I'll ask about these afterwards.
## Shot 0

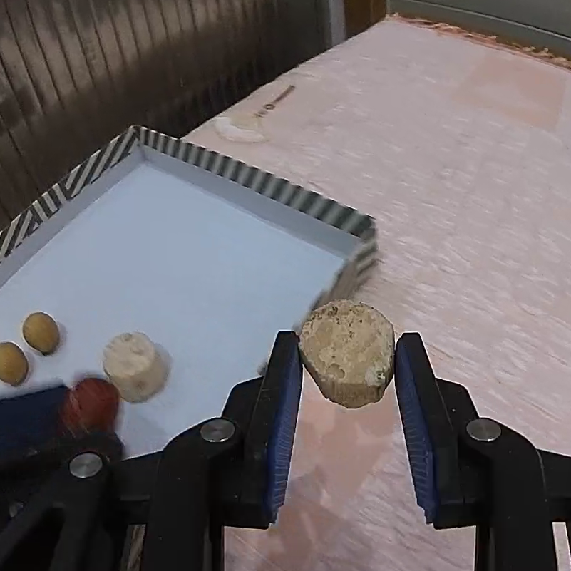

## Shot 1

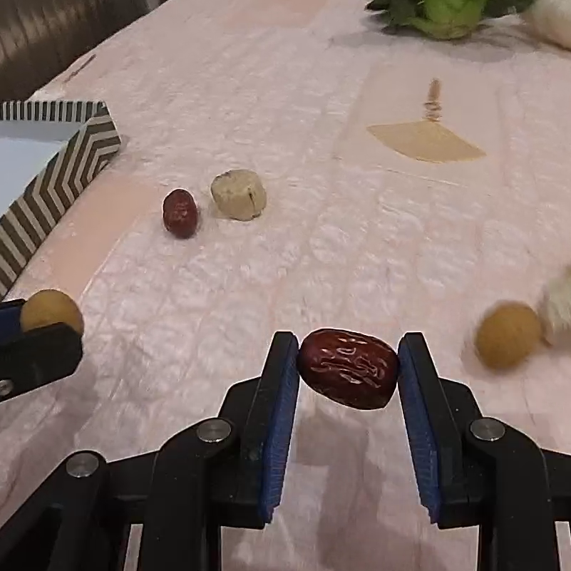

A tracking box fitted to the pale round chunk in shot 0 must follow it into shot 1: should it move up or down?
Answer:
up
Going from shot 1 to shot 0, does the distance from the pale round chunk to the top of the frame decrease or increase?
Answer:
increase
